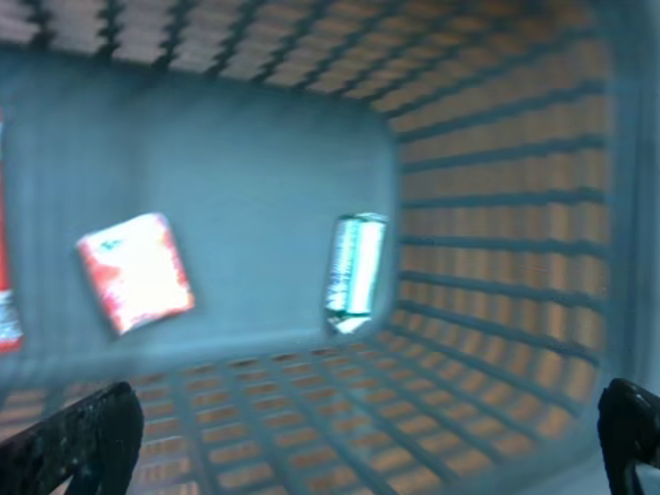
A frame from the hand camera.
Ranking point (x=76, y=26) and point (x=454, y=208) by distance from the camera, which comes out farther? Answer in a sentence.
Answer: Of the pair point (x=76, y=26) and point (x=454, y=208), the one farther out is point (x=454, y=208).
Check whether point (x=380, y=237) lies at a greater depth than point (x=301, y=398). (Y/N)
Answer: Y
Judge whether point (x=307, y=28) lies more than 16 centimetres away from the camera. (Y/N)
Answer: Y
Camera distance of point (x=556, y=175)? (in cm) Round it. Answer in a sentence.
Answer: The distance between the lens and point (x=556, y=175) is 29 centimetres.
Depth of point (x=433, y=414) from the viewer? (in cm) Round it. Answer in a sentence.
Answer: The range from the camera to point (x=433, y=414) is 29 centimetres.
